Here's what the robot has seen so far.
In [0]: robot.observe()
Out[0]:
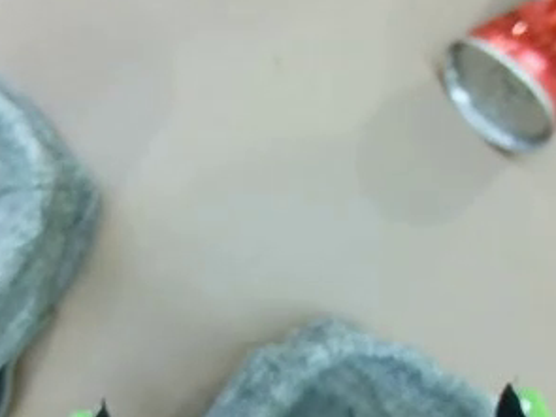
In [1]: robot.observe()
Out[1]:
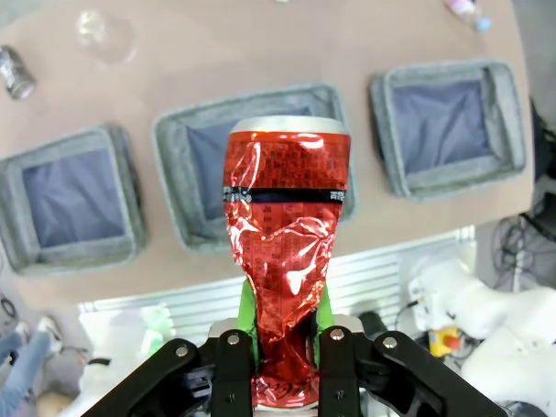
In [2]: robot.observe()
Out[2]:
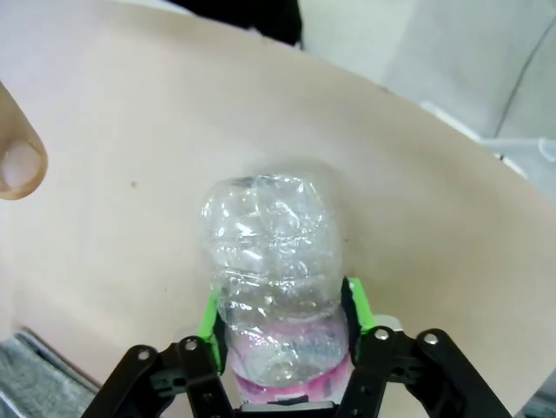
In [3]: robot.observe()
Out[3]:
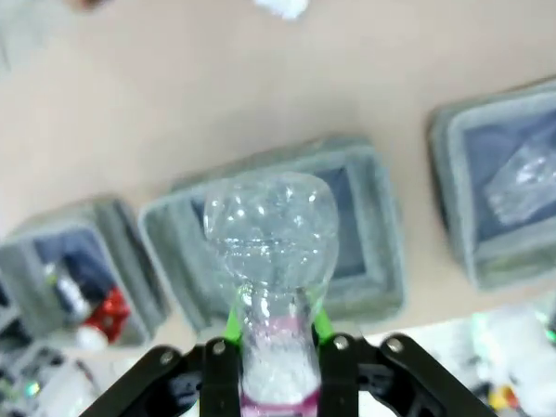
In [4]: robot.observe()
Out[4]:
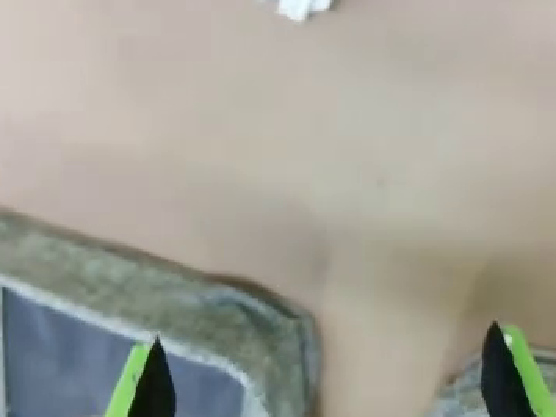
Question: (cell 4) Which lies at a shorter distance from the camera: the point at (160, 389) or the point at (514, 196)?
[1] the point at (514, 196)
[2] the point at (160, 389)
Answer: [2]

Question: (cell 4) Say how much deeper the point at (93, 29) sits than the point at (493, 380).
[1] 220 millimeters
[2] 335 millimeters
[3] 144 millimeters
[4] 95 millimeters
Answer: [1]

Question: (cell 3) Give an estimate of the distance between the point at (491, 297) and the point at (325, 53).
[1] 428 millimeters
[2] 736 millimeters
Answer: [1]

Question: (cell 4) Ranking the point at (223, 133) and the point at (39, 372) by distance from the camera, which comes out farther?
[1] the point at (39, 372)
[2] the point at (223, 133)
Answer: [1]

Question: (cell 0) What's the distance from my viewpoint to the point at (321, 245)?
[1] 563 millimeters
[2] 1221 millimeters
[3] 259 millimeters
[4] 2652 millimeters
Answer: [3]

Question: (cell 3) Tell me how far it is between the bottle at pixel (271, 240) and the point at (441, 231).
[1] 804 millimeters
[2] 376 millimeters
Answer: [2]

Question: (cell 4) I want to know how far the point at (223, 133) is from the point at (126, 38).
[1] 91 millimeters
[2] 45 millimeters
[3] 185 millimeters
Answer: [1]

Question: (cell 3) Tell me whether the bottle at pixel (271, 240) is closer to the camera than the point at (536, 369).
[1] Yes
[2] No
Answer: [1]

